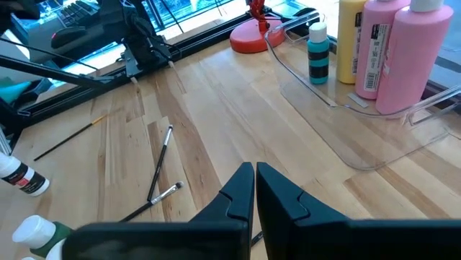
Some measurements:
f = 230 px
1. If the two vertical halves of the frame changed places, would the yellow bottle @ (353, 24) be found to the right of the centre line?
No
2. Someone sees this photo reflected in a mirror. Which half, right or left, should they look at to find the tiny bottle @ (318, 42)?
Left
